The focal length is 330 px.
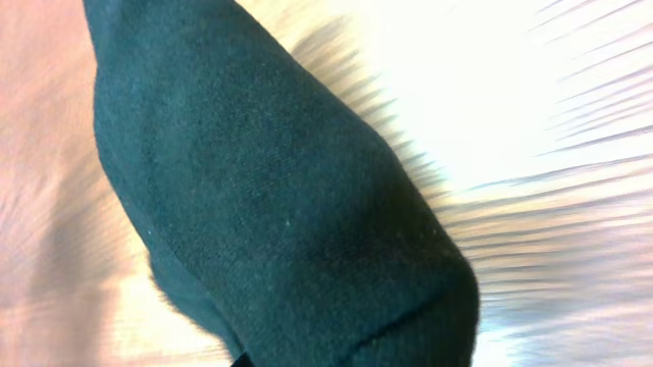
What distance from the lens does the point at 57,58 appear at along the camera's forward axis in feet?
1.099

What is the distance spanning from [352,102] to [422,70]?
4.5 cm

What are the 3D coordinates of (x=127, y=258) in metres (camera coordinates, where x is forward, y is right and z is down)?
(0.291, -0.174, 0.068)

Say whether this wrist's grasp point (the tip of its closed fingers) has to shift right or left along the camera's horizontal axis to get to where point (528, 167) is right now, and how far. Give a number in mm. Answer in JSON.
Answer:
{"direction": "right", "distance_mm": 106}

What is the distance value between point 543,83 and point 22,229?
491 millimetres

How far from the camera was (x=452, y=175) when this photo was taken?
0.608 ft

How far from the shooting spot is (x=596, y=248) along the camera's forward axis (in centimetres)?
15.9

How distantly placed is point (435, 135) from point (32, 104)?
41.5 cm

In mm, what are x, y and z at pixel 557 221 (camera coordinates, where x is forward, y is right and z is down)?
(165, 118, 20)

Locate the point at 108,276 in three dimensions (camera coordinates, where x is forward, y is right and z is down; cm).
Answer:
(30.1, -19.7, 8.7)

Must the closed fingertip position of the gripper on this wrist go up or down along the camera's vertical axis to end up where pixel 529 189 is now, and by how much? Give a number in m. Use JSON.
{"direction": "up", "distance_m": 0.031}

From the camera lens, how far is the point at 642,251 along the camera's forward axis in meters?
0.152

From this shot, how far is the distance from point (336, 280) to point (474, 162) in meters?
0.128

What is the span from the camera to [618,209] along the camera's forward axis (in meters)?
0.156

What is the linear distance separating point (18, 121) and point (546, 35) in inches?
19.34

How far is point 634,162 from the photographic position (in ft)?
0.504

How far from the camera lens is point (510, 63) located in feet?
0.571

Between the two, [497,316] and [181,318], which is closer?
[497,316]

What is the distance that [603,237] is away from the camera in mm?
158

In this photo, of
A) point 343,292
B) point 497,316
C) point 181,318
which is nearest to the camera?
point 343,292

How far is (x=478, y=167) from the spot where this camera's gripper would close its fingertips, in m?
0.128

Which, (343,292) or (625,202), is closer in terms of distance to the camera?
(343,292)

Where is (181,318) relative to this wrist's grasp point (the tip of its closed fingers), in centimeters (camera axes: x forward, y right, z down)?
(17.1, -11.5, 7.6)

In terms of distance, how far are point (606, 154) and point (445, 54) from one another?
0.309ft

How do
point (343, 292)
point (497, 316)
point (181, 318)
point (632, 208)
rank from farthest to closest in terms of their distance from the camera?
1. point (181, 318)
2. point (497, 316)
3. point (632, 208)
4. point (343, 292)

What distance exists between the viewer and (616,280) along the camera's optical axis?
0.156m
